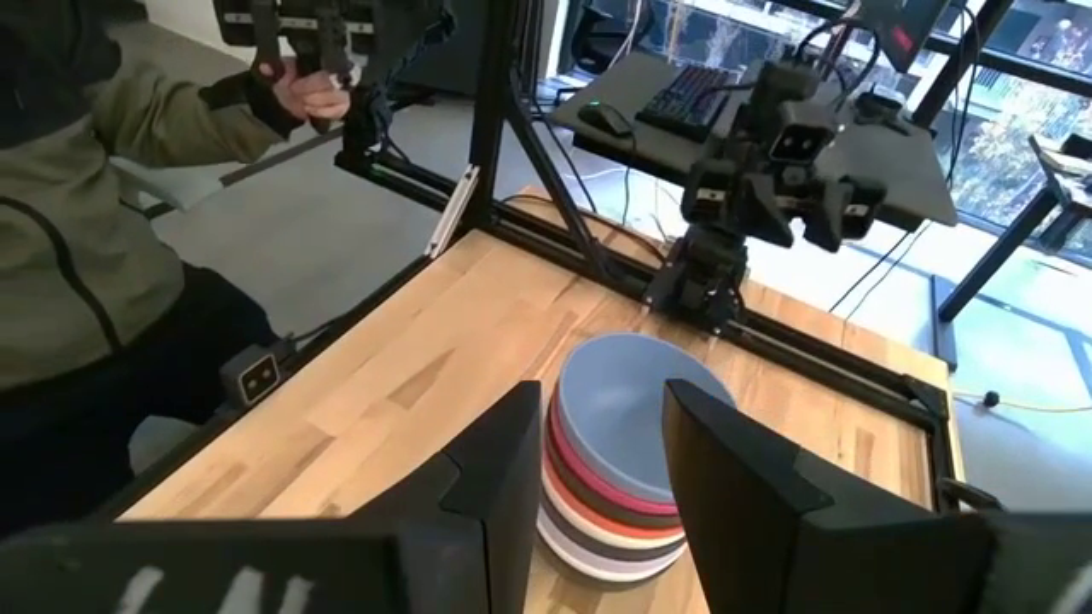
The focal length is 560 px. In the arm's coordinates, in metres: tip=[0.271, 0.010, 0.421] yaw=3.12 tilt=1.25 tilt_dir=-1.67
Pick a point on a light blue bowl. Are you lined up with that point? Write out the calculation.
Light blue bowl: at (620, 367)
Going straight down, the gripper lands: below the image
Error right in the image ≈ 0.095 m
Error up in the image ≈ 0.252 m
Image right, in the arm's axes = (cos(yaw), sin(yaw)) = (cos(3.12), sin(3.12)) = (-1.000, 0.022)
Image up, in the arm's axes = (-sin(yaw), cos(yaw)) = (-0.022, -1.000)
Move = error right × image right + error up × image up = 0.095 × (-1.000, 0.022) + 0.252 × (-0.022, -1.000) = (-0.101, -0.250) m
Goal = tip + move = (0.271, 0.010) + (-0.101, -0.250) = (0.170, -0.240) m
Distance to move = √((-0.101)² + (-0.250)²) = 0.270 m
Lined up (within 0.02 m)? 0.270 ≥ 0.02, so no
